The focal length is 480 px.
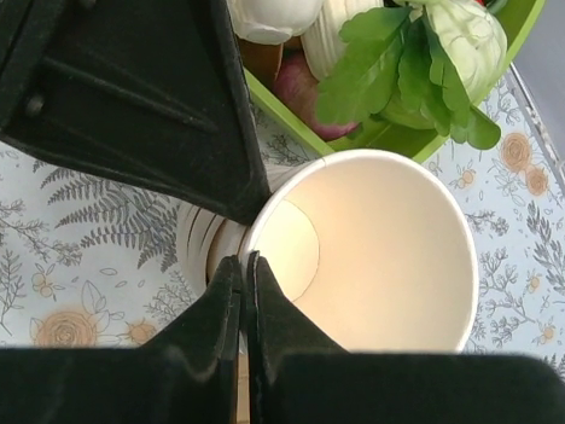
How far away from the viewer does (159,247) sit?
36.7cm

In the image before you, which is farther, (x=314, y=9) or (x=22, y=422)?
(x=314, y=9)

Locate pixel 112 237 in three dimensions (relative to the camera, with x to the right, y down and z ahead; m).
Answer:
(-0.129, 0.019, 0.353)

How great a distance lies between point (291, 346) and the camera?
0.081m

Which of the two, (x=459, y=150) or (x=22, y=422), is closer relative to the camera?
(x=22, y=422)

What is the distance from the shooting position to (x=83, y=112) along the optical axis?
4.64 inches

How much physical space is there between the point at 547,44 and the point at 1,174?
0.497m

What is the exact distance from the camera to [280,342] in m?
0.082

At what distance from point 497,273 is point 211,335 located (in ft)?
1.539

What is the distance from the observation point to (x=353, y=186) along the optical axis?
185mm

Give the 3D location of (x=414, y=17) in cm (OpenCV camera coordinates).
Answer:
(8.7, -12.8, 31.6)

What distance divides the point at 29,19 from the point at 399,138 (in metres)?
0.336

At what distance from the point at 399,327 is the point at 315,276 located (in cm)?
5.1

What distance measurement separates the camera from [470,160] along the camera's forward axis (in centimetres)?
47.6

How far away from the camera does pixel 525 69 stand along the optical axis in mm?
504

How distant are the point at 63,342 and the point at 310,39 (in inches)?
11.08

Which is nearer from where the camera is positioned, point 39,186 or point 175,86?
point 175,86

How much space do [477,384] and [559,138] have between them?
1.887 feet

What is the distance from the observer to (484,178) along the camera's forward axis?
1.584 ft

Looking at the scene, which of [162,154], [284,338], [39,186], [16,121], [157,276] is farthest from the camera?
[157,276]

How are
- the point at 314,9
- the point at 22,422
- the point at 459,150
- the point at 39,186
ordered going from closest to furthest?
the point at 22,422 → the point at 314,9 → the point at 39,186 → the point at 459,150

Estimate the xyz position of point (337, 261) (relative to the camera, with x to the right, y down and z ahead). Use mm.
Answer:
(24, 22, 217)

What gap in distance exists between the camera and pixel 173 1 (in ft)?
0.353
